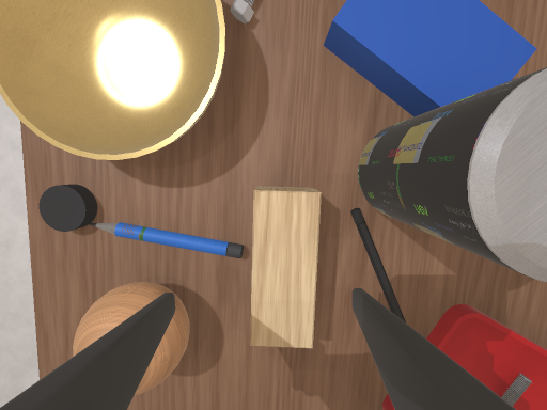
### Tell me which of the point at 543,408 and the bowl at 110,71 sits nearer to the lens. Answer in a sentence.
Checking the point at 543,408 against the bowl at 110,71, the one with less depth is the bowl at 110,71.

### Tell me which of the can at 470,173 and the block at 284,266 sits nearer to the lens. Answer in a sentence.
Checking the can at 470,173 against the block at 284,266, the one with less depth is the can.

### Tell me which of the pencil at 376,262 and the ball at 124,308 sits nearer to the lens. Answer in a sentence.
Checking the pencil at 376,262 against the ball at 124,308, the one with less depth is the ball.

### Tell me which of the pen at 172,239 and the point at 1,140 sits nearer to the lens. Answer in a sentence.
Checking the pen at 172,239 against the point at 1,140, the one with less depth is the pen at 172,239.

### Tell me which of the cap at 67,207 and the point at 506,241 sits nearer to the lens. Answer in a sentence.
Checking the cap at 67,207 against the point at 506,241, the one with less depth is the point at 506,241.

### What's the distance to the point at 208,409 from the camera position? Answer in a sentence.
The estimated depth of the point at 208,409 from the camera is 22.4 cm.

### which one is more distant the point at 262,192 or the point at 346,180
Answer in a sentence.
Seen from the camera, of the point at 262,192 and the point at 346,180 the further one is the point at 346,180.

